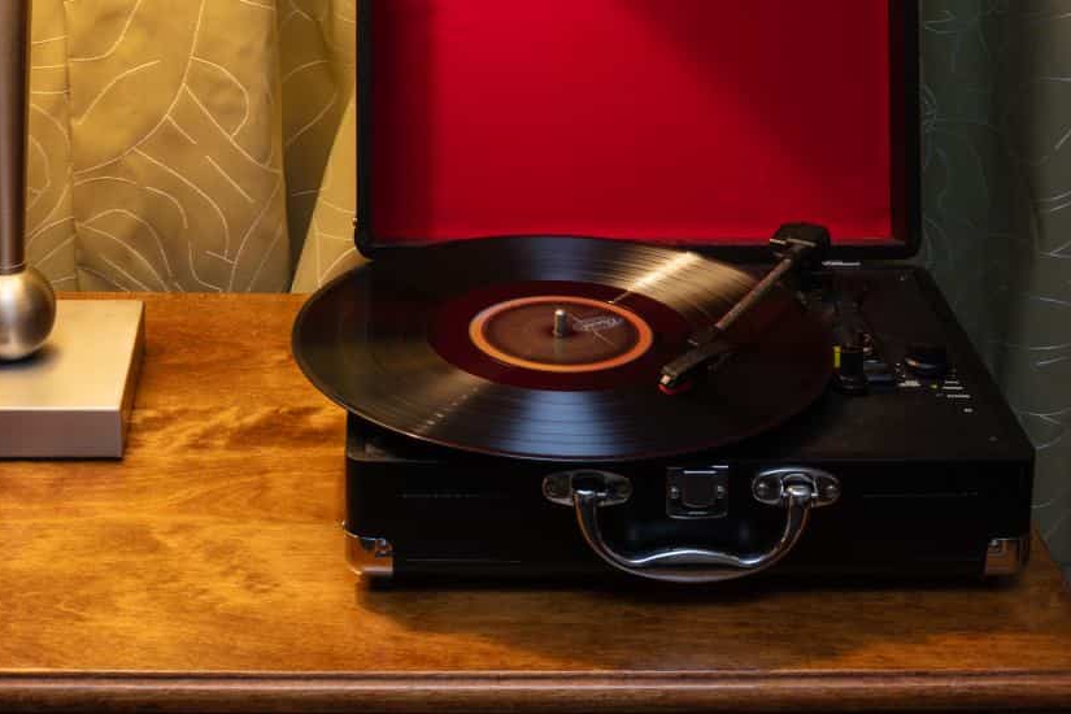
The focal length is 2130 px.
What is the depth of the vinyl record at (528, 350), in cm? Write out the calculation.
Opposite edges: (290, 346), (831, 346)
Real span ≈ 26.7 cm
Span in pixels = 831 − 290 = 541 px
Depth = focal length × real span ÷ span in pixels = 2130 × 26.7 ÷ 541 = 105.1 cm
